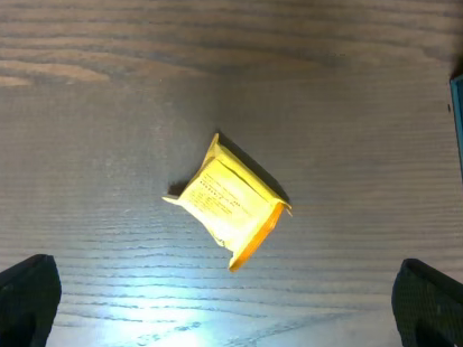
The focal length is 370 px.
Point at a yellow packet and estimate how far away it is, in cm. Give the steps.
Location: (229, 202)
Opposite edges: (196, 175), (262, 240)
Apparent size = sqrt((262 - 196)^2 + (240 - 175)^2) = 93 px
Actual size ≈ 6.2 cm
Depth = focal length * actual size / apparent size = 370 * 6.2 / 93 = 24.7 cm
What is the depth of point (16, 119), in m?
0.27
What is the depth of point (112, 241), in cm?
26.6
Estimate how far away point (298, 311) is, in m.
0.26
